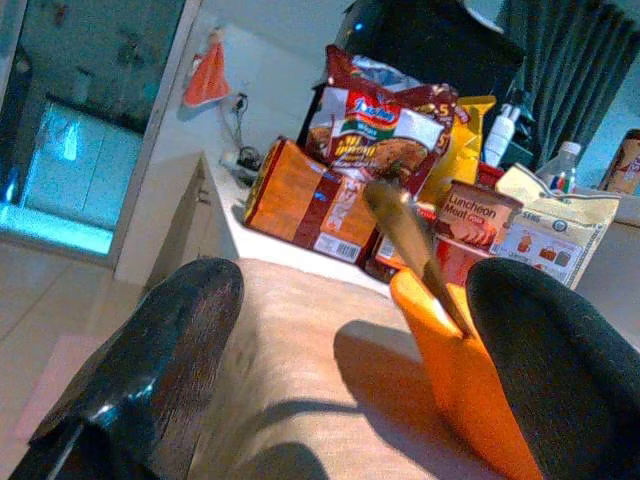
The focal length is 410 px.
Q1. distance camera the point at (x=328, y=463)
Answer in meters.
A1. I'd say 0.149m.

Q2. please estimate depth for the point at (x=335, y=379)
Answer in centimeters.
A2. Looks like 21.5cm.

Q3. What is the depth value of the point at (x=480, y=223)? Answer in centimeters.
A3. Around 52.3cm.

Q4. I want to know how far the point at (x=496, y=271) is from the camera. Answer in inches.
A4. Somewhere near 3.5in.

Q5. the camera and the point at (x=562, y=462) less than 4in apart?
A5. Yes.

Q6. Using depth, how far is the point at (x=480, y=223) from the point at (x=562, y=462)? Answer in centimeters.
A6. Just about 48.5cm.

